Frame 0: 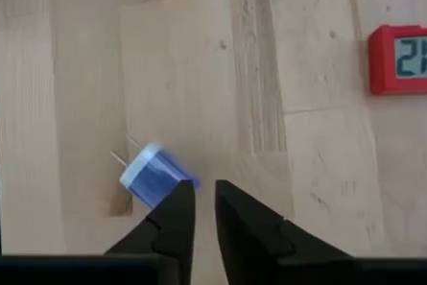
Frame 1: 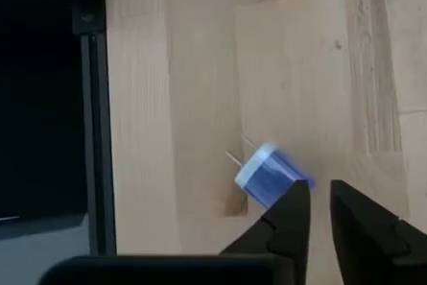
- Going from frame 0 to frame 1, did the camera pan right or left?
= left
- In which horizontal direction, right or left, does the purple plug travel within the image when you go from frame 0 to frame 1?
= right
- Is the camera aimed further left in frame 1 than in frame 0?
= yes
